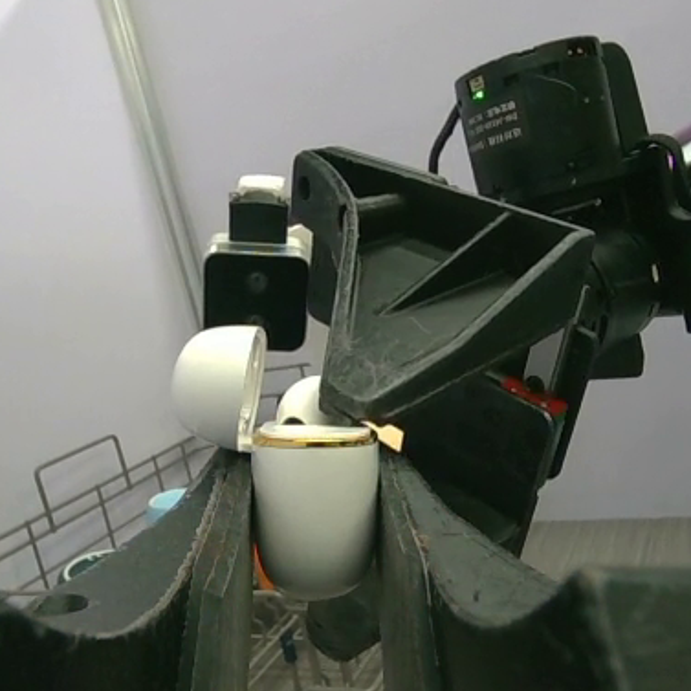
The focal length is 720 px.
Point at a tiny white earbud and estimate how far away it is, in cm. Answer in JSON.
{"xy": [301, 402], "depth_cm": 13.2}
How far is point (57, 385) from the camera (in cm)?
83.6
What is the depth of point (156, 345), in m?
0.98
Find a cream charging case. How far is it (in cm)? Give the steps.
Position in the image: (318, 471)
Endpoints: (315, 426), (315, 600)
Size in pixels = 600 - 426 = 174 px
Real size ≈ 3.0 cm
Distance from the camera = focal length · real size / size in pixels = 720 · 3.0 / 174 = 12.4 cm
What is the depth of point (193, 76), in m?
0.97
